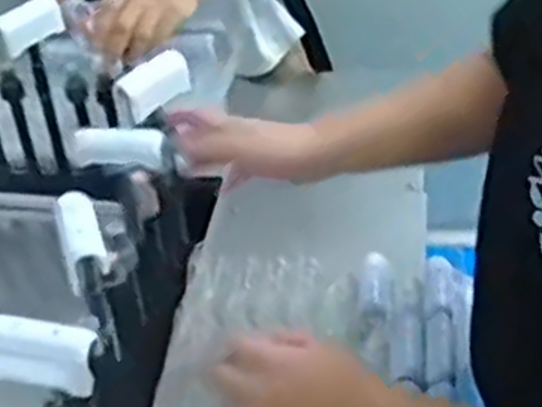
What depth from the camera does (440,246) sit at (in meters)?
1.03

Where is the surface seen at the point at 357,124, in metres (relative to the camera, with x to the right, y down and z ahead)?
(0.068, -0.062, 0.762)

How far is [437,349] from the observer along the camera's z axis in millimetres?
912

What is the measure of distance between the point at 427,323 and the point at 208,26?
619 mm

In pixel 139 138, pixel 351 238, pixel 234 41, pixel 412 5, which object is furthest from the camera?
pixel 412 5

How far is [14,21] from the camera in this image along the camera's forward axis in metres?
1.04

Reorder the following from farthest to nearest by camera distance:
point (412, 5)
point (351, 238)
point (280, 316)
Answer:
point (412, 5) > point (351, 238) > point (280, 316)

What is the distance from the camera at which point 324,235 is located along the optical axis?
43.47 inches

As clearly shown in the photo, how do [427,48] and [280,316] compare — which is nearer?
[280,316]

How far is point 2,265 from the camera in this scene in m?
1.29

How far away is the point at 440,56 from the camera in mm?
1719

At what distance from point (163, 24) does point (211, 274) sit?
269 mm

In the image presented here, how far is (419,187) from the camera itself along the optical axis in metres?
1.14

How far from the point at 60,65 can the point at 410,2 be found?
0.78 meters

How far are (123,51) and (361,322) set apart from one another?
0.37 m

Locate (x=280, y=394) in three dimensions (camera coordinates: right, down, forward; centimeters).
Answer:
(0.7, 13.1, 67.5)

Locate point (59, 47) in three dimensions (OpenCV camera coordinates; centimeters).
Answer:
(-24.0, -17.7, 109.1)

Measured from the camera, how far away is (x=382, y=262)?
1.00 metres

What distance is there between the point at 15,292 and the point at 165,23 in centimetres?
48.4

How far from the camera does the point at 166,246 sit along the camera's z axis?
995mm

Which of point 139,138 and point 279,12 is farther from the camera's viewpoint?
point 279,12

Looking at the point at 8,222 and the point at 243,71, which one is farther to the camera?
the point at 243,71

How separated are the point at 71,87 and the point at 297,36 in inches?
16.21
